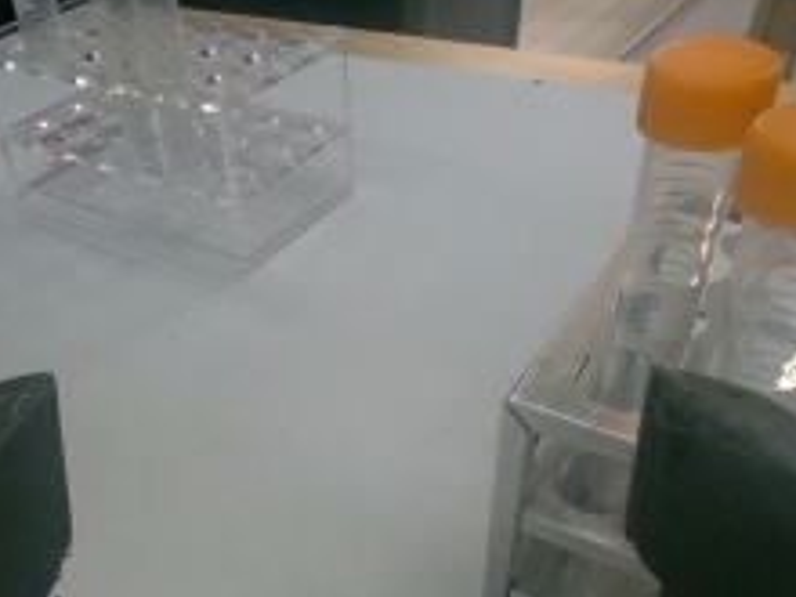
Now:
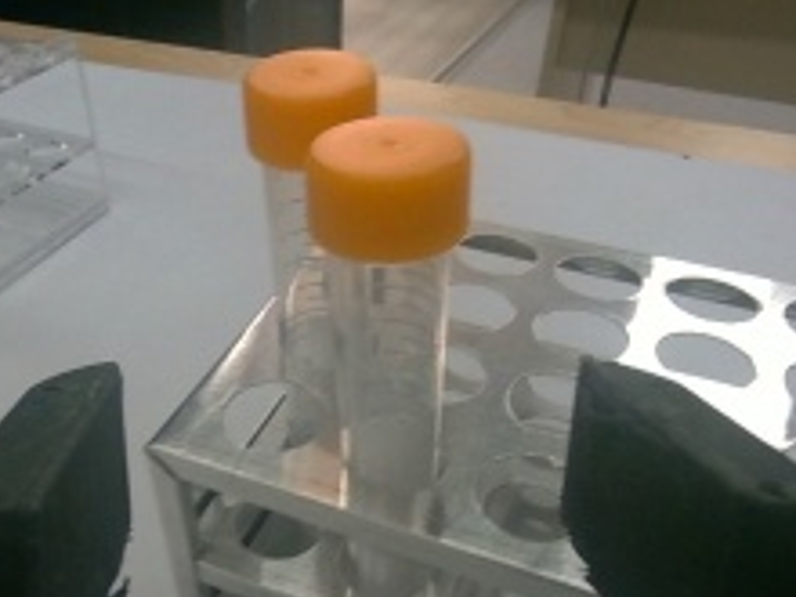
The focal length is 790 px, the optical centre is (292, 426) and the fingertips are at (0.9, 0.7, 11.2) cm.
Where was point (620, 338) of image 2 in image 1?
out of view
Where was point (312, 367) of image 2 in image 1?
[656, 335]
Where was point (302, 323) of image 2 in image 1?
[651, 294]
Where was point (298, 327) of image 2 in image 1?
[644, 297]
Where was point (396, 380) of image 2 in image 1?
[770, 350]
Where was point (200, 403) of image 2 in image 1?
[549, 362]
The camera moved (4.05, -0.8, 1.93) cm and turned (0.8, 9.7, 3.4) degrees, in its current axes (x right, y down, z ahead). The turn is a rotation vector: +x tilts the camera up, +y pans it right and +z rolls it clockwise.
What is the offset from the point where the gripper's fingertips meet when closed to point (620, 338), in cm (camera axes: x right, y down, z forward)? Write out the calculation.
Match in image 1: out of view, so can't triangulate
Depth ~ 15.9 cm
Right of the camera = (x - centre x) * depth / focal length = (620 - 292) * 15.9 / 790 = 6.6 cm
Down from the camera = (y - centre y) * depth / focal length = (338 - 426) * 15.9 / 790 = -1.8 cm
Offset = (right, down, depth) - fingertips = (6.6, -1.8, 15.9) - (0.9, 0.7, 11.2) = (5.7, -2.5, 4.7) cm
Between the fingers? no
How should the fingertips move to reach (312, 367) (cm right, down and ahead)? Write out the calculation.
Match in image 1: (656, 335)
Lens distortion: small
Corrected for the turn = (656, 335) rotated by (-0.8, -9.7, -3.4) degrees = (499, 335)
Parallax in x = 499 - 312 = 187 px
Pixels from centre = 499 - 292 = 207 px
Depth = (focal length * move right - pixels from centre * move ahead) / parallax = (790 * 4.05 - 207 * 1.93) / 187 = (3199.5 - 399.51) / 187 = 2799.99 / 187 = 15.0 cm
Right of the camera = (x - centre x) * depth / focal length = (312 - 292) * 15.0 / 790 = 0.4 cm
Down from the camera = (y - centre y) * depth / focal length = (367 - 426) * 15.0 / 790 = -1.1 cm
Offset = (right, down, depth) - fingertips = (0.4, -1.1, 15.0) - (0.9, 0.7, 11.2) = (-0.5, -1.8, 3.8) cm
Between the fingers? no
